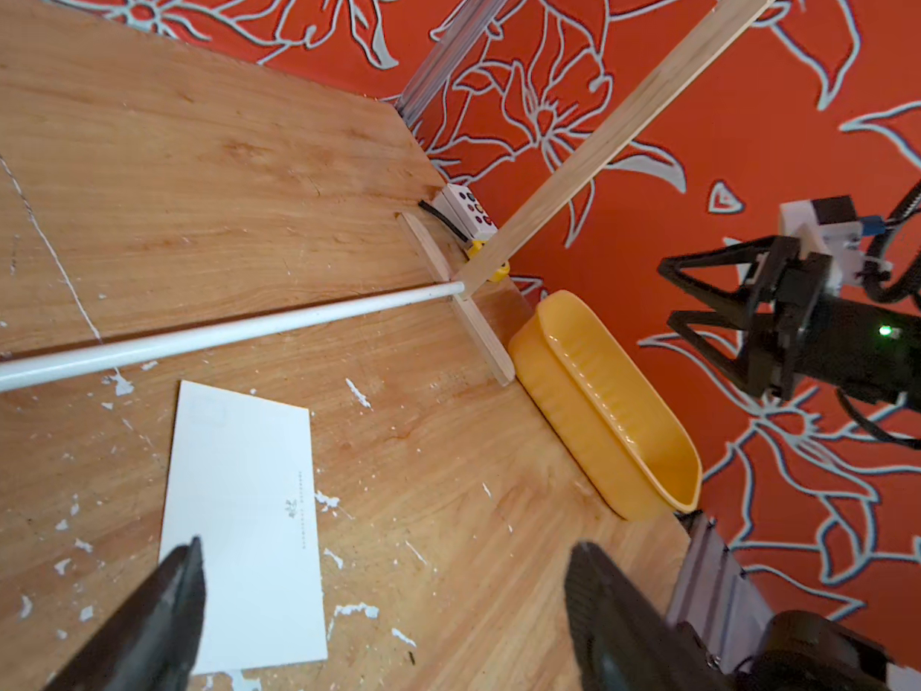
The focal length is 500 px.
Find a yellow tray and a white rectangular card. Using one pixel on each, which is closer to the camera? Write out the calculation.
Yellow tray: at (658, 449), depth: about 60.8 cm
White rectangular card: at (242, 458), depth: about 31.1 cm
Depths: 31.1 < 60.8
Closer to the camera: white rectangular card
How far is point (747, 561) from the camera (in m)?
0.639
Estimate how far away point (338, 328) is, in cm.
43.7
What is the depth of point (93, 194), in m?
0.359
